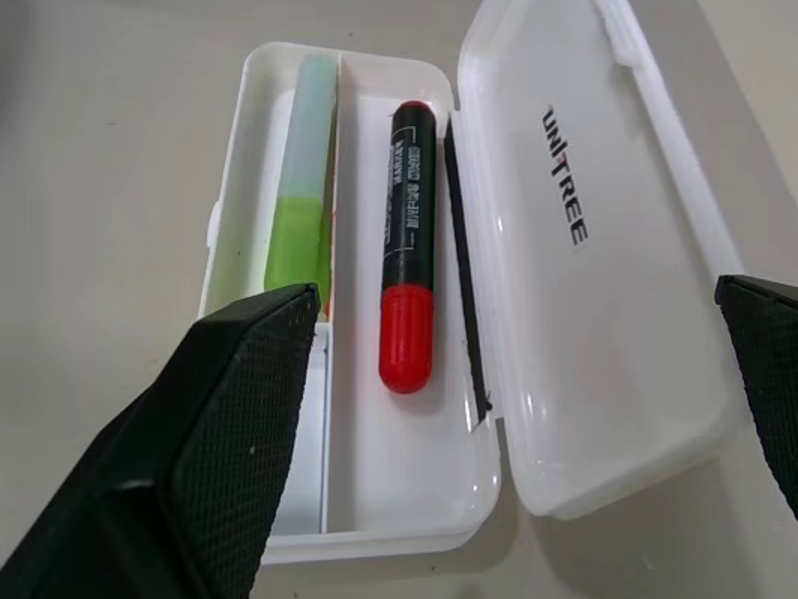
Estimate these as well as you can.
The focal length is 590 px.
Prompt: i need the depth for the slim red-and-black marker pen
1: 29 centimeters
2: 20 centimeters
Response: 2: 20 centimeters

